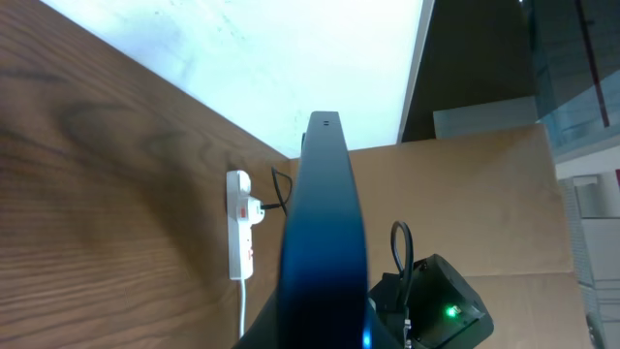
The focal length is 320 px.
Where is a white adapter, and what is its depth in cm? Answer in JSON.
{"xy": [246, 213], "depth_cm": 57.5}
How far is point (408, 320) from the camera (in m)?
0.252
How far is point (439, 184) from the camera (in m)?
0.937
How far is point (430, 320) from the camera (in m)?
0.244
